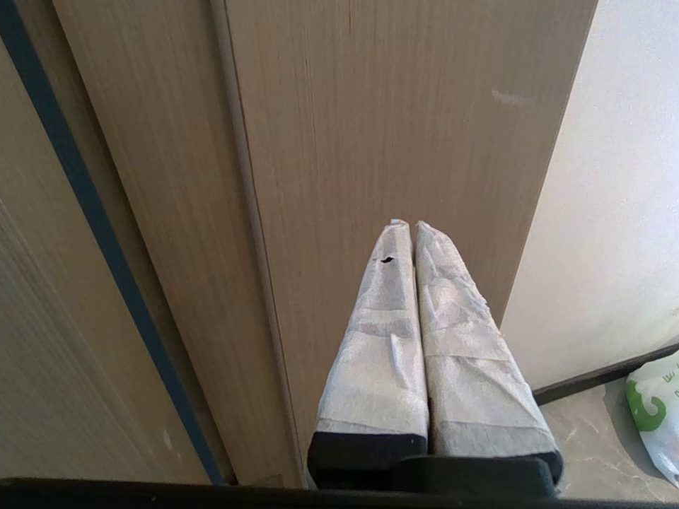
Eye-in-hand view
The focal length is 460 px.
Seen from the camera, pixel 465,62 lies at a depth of 232 millimeters.
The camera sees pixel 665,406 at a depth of 753 millimeters.
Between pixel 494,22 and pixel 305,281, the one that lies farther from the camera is pixel 305,281.
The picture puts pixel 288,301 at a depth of 300 millimeters.
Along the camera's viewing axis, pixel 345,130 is 238 millimeters out.
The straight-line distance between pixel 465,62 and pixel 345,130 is 70 millimeters.
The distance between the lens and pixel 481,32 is 225 millimeters.
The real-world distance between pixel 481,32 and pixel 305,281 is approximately 170 millimeters.
